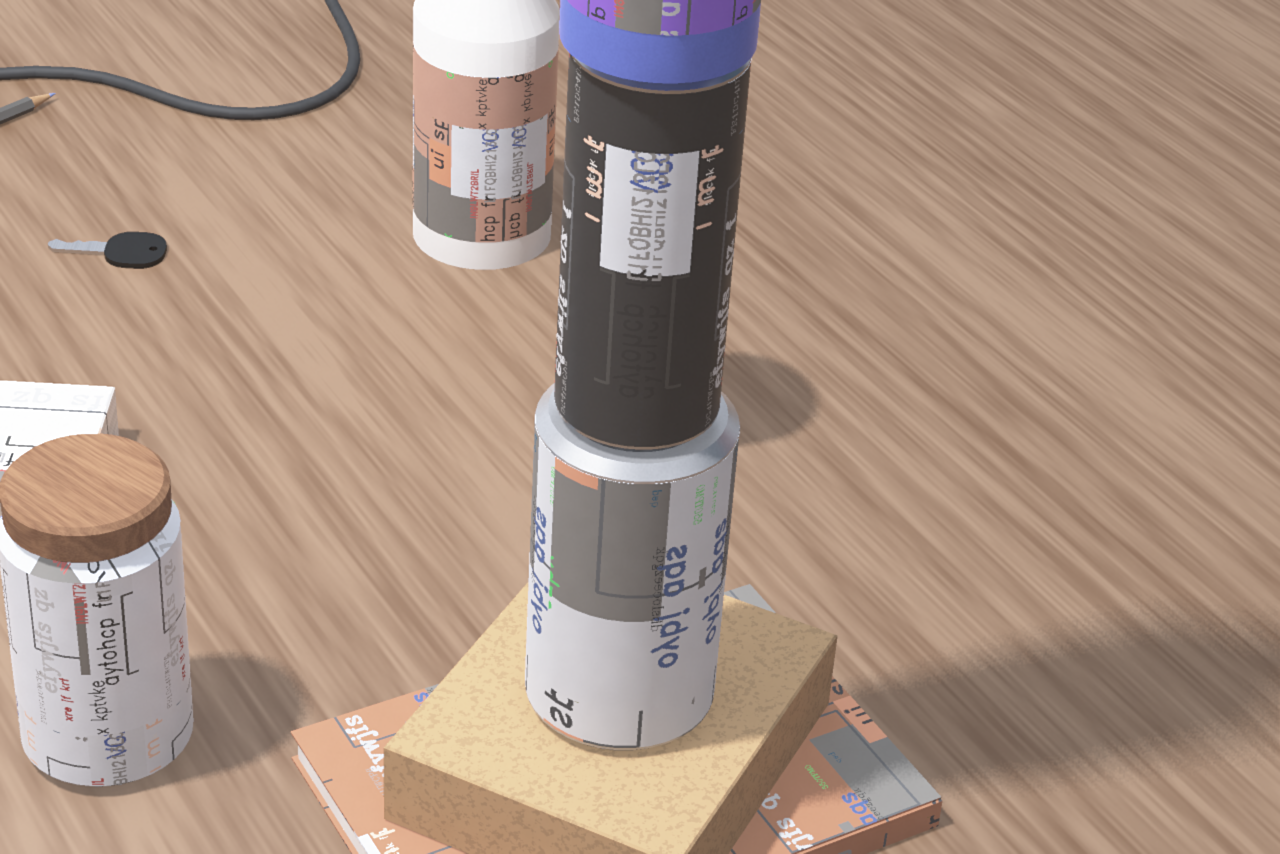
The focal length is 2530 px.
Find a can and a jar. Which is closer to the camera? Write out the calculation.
Can: at (646, 254), depth ≈ 74.5 cm
Jar: at (95, 609), depth ≈ 84.5 cm
Comparison: 74.5 < 84.5
Answer: can
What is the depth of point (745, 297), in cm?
118.4
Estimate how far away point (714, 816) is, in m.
0.839
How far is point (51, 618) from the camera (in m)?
0.848
